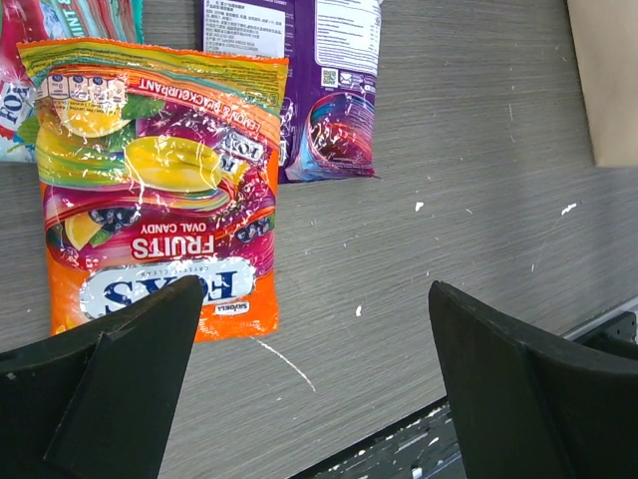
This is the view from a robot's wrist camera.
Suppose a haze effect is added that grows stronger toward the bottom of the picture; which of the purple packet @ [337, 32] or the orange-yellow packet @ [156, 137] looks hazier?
The orange-yellow packet.
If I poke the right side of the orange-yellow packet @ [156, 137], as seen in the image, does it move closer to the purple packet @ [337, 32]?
No.
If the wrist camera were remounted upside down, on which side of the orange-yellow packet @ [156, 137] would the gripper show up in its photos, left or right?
Left.
